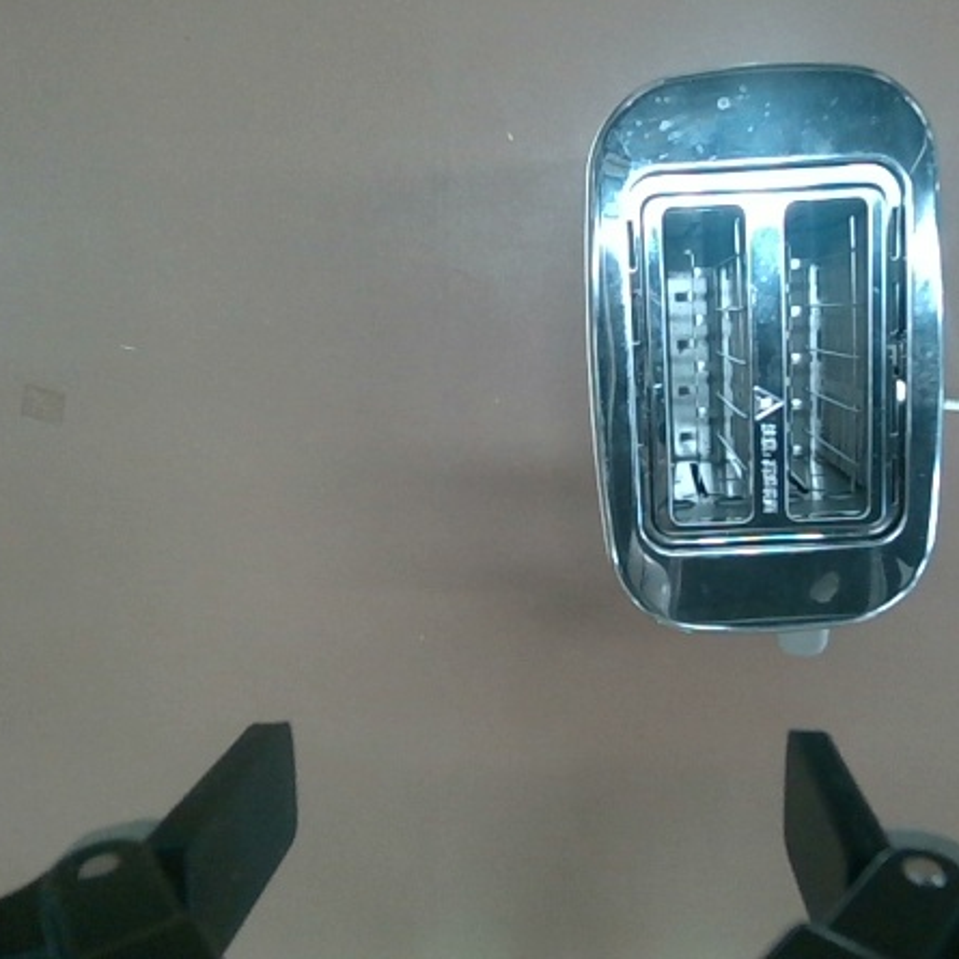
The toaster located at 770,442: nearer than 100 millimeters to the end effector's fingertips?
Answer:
no
